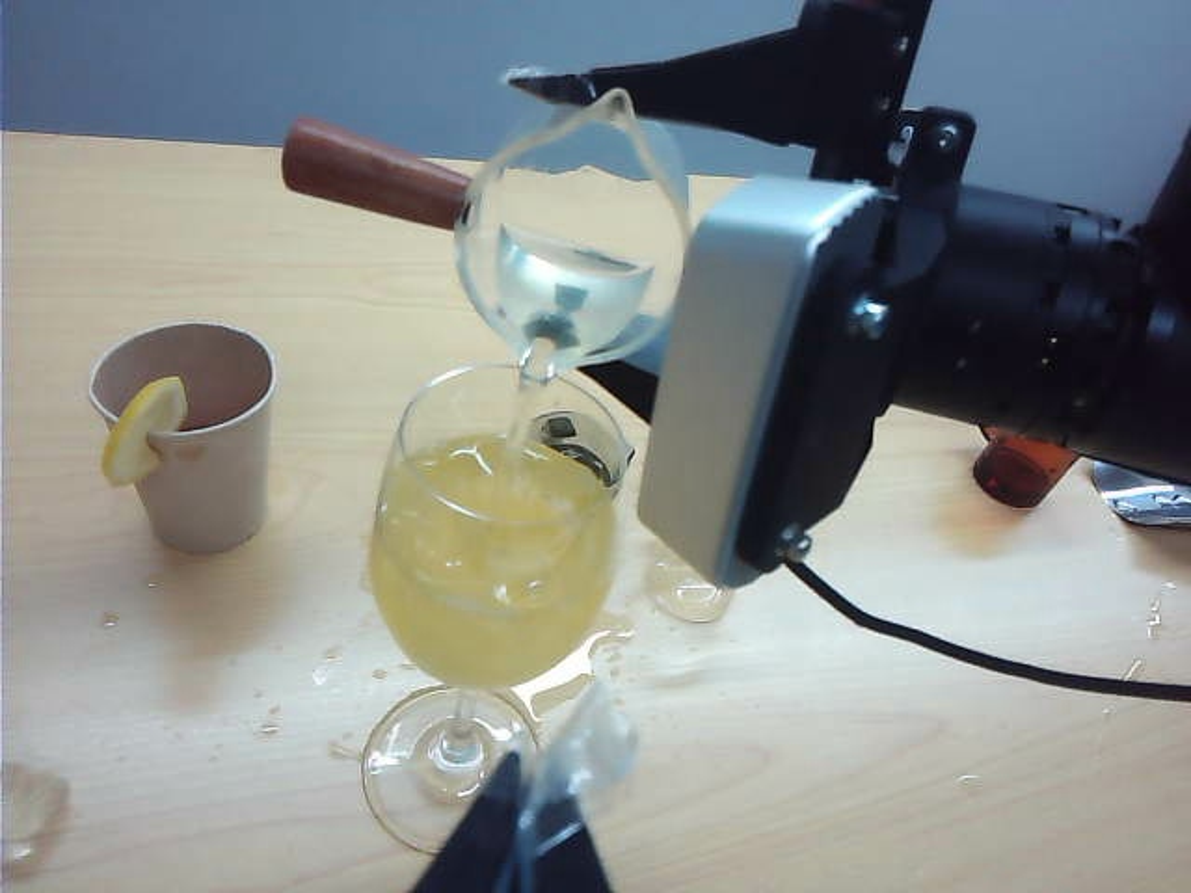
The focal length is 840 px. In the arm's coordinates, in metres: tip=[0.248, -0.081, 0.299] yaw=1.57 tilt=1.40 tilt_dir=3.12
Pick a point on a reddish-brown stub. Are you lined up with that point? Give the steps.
Reddish-brown stub: pixel (373, 172)
Where the gripper would land, going straight down: below the image
Gap right in the image ≈ -0.055 m
Gap up in the image ≈ 0.161 m
Image right, in the arm's axes = (cos(yaw), sin(yaw)) = (cos(1.57), sin(1.57)) = (0.001, 1.000)
Image up, in the arm's axes = (-sin(yaw), cos(yaw)) = (-1.000, 0.001)
Move = gap right * image right + gap up * image up = -0.055 * (0.001, 1.000) + 0.161 * (-1.000, 0.001) = (-0.161, -0.055) m
Target = tip + move = (0.248, -0.081) + (-0.161, -0.055) = (0.087, -0.136) m
Distance to move = sqrt((-0.161)^2 + (-0.055)^2) = 0.170 m
Lined up (within 0.02 m)? 0.170 >= 0.02, so no
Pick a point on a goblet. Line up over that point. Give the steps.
Goblet: pixel (494, 559)
Where the gripper would land, going straight down: below the image
Gap right in the image ≈ -0.012 m
Gap up in the image ≈ 0.116 m
Image right, in the arm's axes = (cos(yaw), sin(yaw)) = (cos(1.57), sin(1.57)) = (0.001, 1.000)
Image up, in the arm's axes = (-sin(yaw), cos(yaw)) = (-1.000, 0.001)
Move = gap right * image right + gap up * image up = -0.012 * (0.001, 1.000) + 0.116 * (-1.000, 0.001) = (-0.116, -0.012) m
Target = tip + move = (0.248, -0.081) + (-0.116, -0.012) = (0.132, -0.093) m
Distance to move = sqrt((-0.116)^2 + (-0.012)^2) = 0.117 m
Already lined up (within 0.02 m)? 0.117 >= 0.02, so no
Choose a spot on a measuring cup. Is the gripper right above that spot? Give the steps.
Measuring cup: pixel (557, 226)
Where the gripper would land, going straight down: below the image
Gap right in the image ≈ -0.006 m
Gap up in the image ≈ 0.150 m
Image right, in the arm's axes = (cos(yaw), sin(yaw)) = (cos(1.57), sin(1.57)) = (0.001, 1.000)
Image up, in the arm's axes = (-sin(yaw), cos(yaw)) = (-1.000, 0.001)
Move = gap right * image right + gap up * image up = -0.006 * (0.001, 1.000) + 0.150 * (-1.000, 0.001) = (-0.150, -0.006) m
Target = tip + move = (0.248, -0.081) + (-0.150, -0.006) = (0.098, -0.087) m
Distance to move = sqrt((-0.150)^2 + (-0.006)^2) = 0.150 m
Lined up (within 0.02 m)? 0.150 >= 0.02, so no
